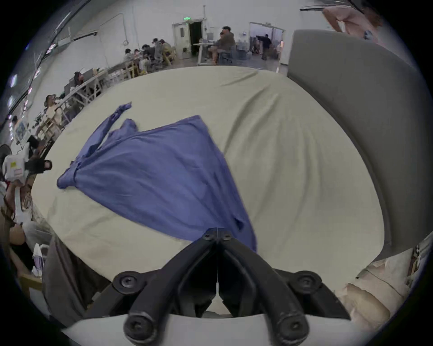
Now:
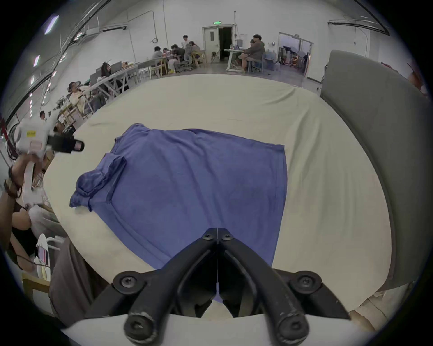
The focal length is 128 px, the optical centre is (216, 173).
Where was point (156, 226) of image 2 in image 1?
[117, 197]
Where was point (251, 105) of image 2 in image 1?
[207, 89]
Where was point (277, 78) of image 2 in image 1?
[247, 66]
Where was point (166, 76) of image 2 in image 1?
[137, 76]
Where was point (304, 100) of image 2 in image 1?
[266, 79]
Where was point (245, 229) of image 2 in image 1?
[188, 189]
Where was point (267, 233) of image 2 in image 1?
[210, 190]
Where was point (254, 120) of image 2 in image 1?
[207, 101]
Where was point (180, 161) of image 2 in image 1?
[138, 143]
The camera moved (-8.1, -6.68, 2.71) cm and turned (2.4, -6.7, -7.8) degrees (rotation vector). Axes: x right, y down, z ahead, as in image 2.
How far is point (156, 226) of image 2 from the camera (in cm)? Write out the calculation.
In image 1: (117, 197)
Lens distortion: too large to triangulate
Depth by eye ~ 21.8 cm
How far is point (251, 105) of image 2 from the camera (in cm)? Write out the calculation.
In image 1: (207, 89)
Lens distortion: too large to triangulate
Depth by eye ~ 50.6 cm
